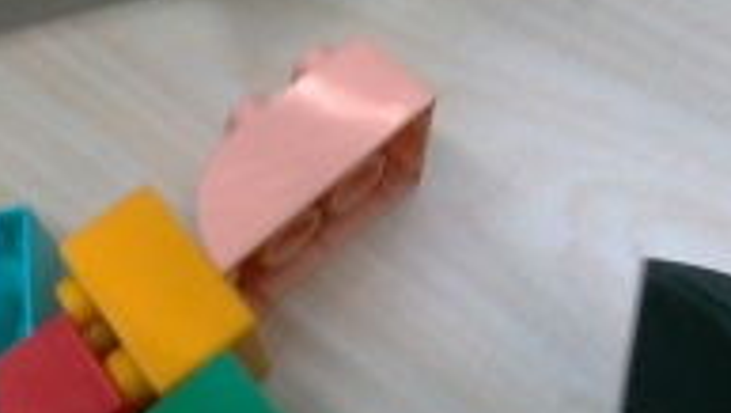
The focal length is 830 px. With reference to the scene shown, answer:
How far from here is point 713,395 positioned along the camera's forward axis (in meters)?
0.08

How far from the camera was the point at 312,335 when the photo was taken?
6.25 inches

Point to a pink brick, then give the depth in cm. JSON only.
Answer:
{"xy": [316, 164], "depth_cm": 13.9}

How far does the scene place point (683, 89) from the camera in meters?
0.18

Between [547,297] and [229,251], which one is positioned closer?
[229,251]

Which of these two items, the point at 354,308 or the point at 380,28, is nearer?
the point at 354,308

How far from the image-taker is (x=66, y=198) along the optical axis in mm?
170

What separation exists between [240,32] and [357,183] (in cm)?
5.6

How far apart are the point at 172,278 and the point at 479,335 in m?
0.06

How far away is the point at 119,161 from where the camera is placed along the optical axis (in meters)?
0.17

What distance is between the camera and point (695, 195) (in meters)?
0.17

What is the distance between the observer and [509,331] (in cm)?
16.1

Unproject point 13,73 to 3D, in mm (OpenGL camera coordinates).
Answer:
(-82, 31, -183)

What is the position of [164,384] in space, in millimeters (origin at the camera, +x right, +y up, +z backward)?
(-31, -27, -122)

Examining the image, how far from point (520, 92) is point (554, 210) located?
28 millimetres

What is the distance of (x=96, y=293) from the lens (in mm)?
128

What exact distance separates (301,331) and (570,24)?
0.298 ft

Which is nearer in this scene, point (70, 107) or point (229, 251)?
point (229, 251)
